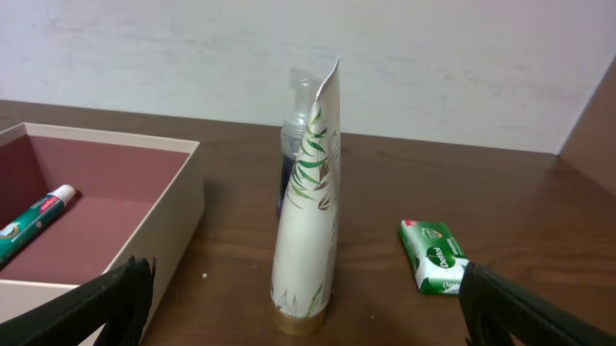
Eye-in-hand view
Q1. How far away from the viewer does the toothpaste tube @ (x=17, y=234) sit?
A1. 29.0 cm

Q2. My fingers vs the toothpaste tube @ (x=17, y=234): how far apart, left to right?
A2. Left 27.0 cm

